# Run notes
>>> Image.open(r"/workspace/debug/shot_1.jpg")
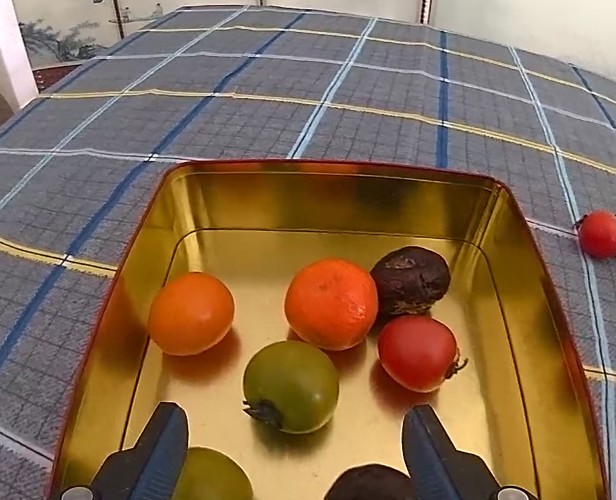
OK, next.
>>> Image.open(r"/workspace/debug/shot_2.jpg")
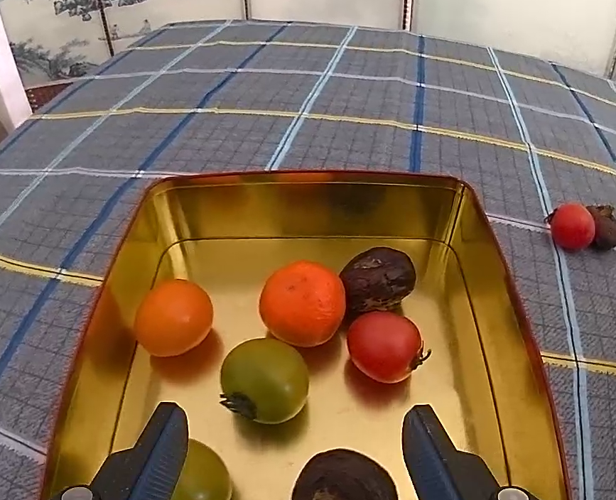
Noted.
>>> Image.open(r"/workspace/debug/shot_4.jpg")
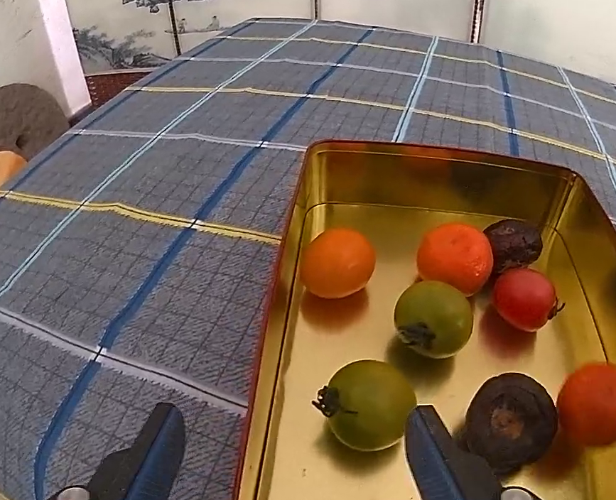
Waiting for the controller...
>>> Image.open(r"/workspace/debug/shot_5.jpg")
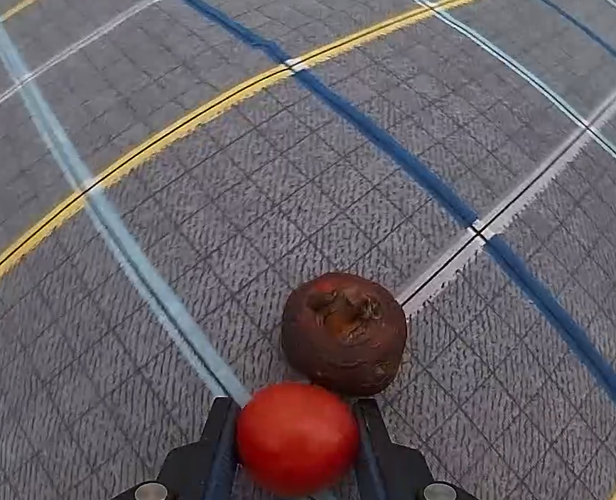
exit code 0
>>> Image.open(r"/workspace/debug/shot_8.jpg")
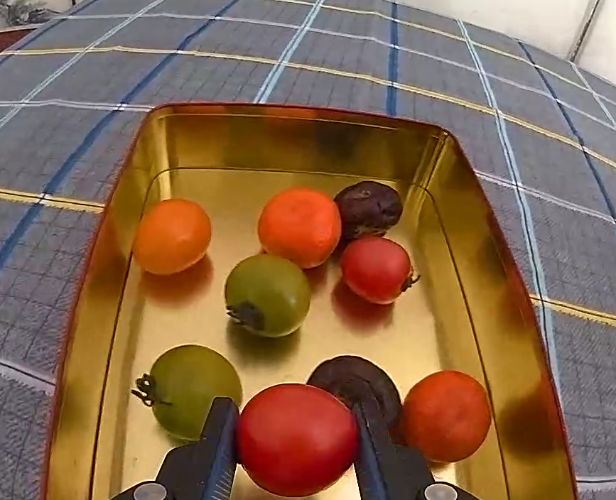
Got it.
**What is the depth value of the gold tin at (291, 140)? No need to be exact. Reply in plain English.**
Estimated at 249 millimeters.

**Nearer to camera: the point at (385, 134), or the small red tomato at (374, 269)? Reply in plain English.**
The small red tomato at (374, 269) is closest.

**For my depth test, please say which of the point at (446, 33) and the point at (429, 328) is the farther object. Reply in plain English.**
That would be the point at (446, 33).

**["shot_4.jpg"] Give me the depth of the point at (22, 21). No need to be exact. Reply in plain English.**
The point at (22, 21) sits about 1226 millimeters away.

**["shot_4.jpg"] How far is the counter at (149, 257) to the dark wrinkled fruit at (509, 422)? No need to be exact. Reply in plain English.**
Estimated: 216 millimeters.

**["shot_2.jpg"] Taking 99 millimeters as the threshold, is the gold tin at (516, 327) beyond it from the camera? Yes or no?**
yes

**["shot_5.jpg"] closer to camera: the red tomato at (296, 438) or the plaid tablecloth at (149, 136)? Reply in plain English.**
That would be the red tomato.

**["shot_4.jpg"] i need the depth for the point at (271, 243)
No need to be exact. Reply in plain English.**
It's 260 millimeters away.

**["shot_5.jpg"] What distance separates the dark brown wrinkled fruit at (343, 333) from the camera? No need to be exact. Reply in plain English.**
I'd say 113 millimeters.

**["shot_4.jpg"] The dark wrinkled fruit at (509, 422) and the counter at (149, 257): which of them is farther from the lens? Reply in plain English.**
That would be the counter.

